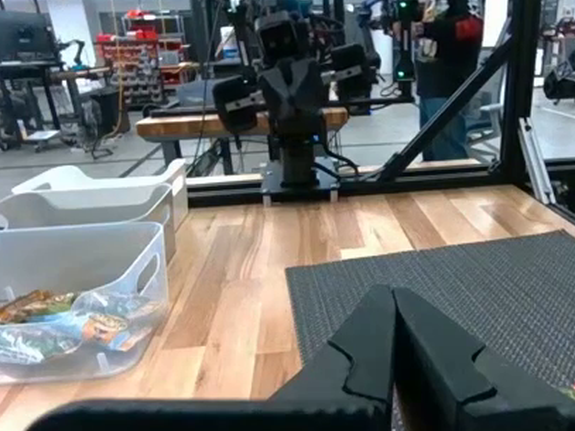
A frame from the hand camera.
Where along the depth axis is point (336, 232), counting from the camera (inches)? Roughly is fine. It's roughly 25 in from the lens.
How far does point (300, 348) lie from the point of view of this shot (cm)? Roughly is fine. It's roughly 39 cm from the lens.
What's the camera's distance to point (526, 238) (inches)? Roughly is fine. Estimated at 21 in.
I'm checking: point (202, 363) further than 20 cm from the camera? Yes.
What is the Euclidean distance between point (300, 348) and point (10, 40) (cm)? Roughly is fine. I'd say 494 cm.
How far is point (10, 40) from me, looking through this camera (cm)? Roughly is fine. Approximately 440 cm.
